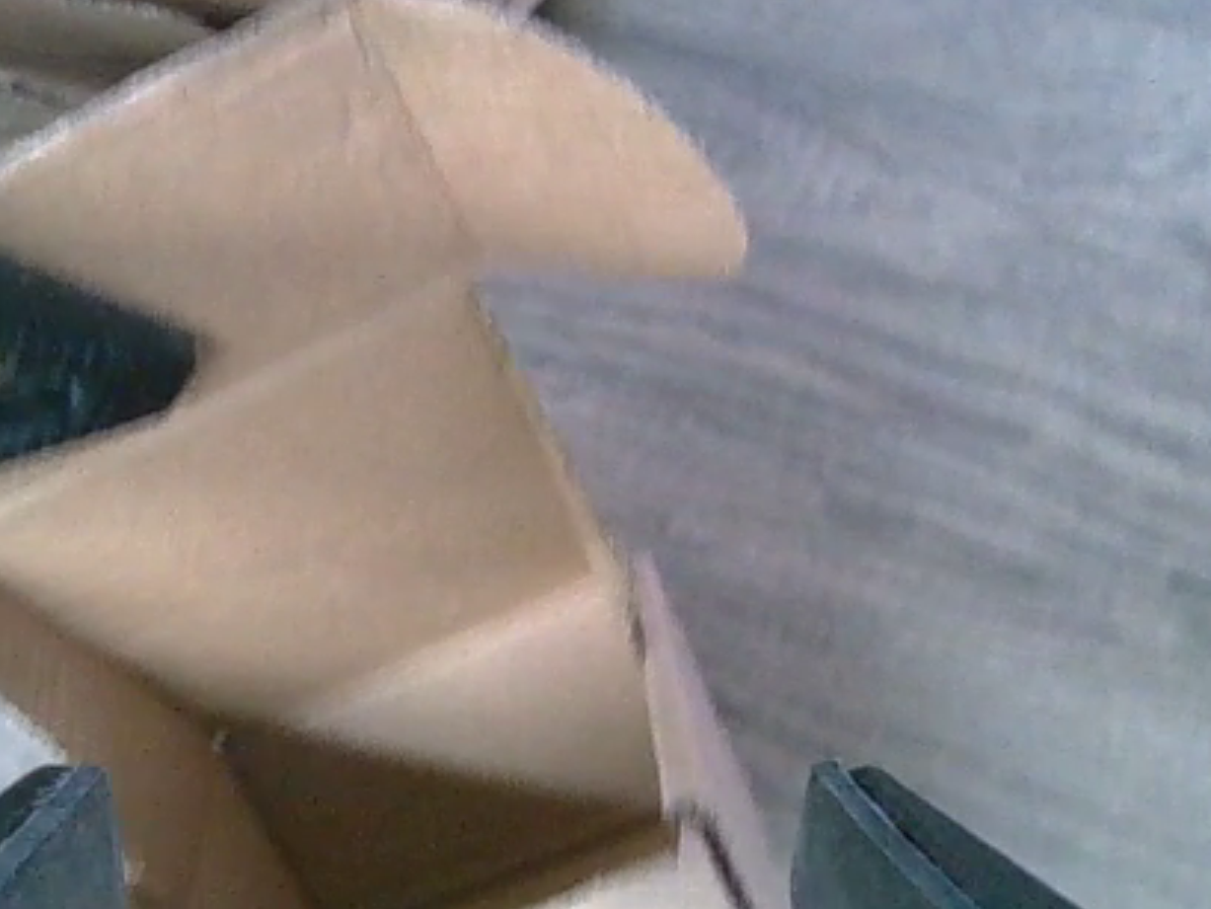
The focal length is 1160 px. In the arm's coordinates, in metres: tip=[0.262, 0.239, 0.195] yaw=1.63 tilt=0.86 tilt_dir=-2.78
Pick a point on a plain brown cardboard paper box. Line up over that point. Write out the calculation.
Plain brown cardboard paper box: at (330, 608)
Spot straight below the gripper: (613, 847)
Error right in the image ≈ -0.068 m
Error up in the image ≈ 0.048 m
Image right, in the arm's axes = (cos(yaw), sin(yaw)) = (cos(1.63), sin(1.63)) = (-0.059, 0.998)
Image up, in the arm's axes = (-sin(yaw), cos(yaw)) = (-0.998, -0.059)
Move = error right × image right + error up × image up = -0.068 × (-0.059, 0.998) + 0.048 × (-0.998, -0.059) = (-0.044, -0.071) m
Target = tip + move = (0.262, 0.239) + (-0.044, -0.071) = (0.218, 0.168) m
Distance to move = √((-0.044)² + (-0.071)²) = 0.084 m
Lined up to begin with (within 0.02 m)? 0.084 ≥ 0.02, so no
